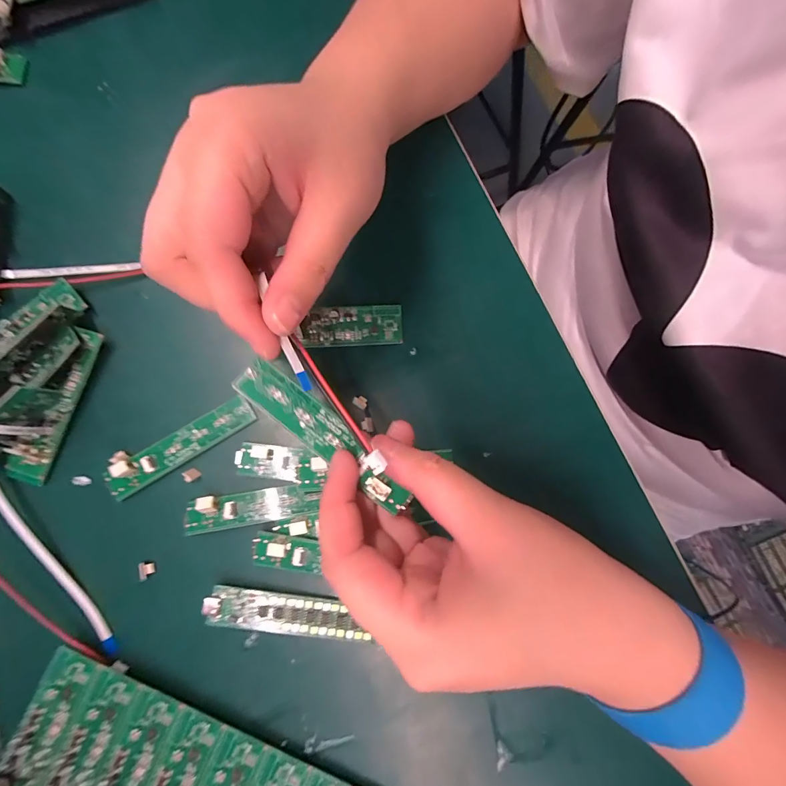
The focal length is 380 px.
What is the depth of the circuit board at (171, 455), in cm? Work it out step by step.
Endpoints: (107, 486), (248, 402)
Physical size ≈ 8.9 cm
Size in the image = √((248 - 107)² + (486 - 402)²) = 164 px
Depth = focal length · physical size / size in the image = 380 · 8.9 / 164 = 20.6 cm
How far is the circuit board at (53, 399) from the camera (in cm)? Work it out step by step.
Endpoints: (76, 327), (13, 479)
Physical size ≈ 9.0 cm
Size in the image = √((76 - 13)² + (479 - 327)²) = 165 px
Depth = focal length · physical size / size in the image = 380 · 9.0 / 165 = 20.7 cm
